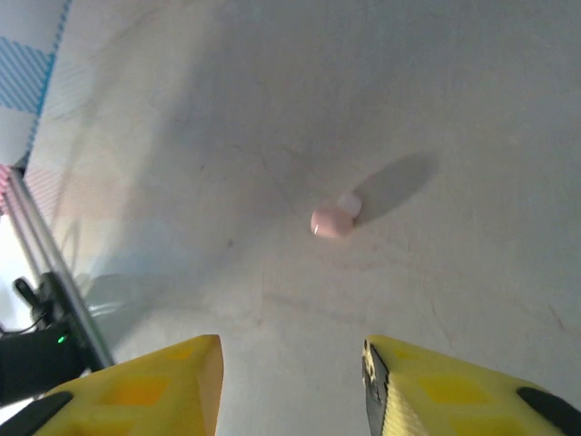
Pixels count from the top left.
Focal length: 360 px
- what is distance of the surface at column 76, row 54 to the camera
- The depth is 395 mm.
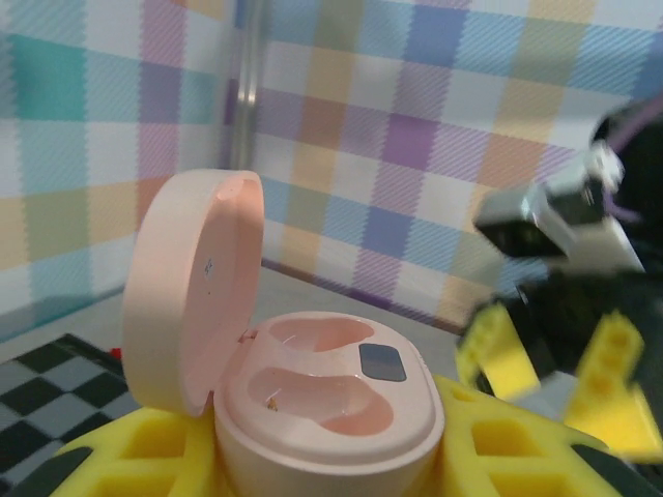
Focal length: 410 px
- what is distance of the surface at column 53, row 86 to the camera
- The depth is 478 mm.
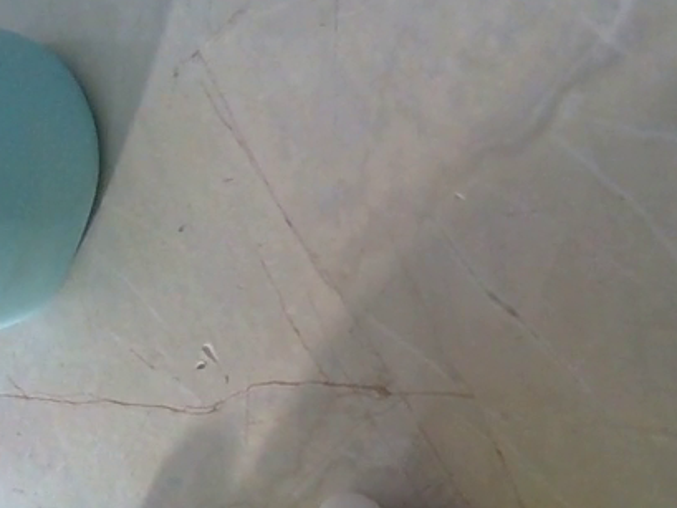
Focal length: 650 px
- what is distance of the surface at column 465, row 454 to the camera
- The depth is 88 mm.
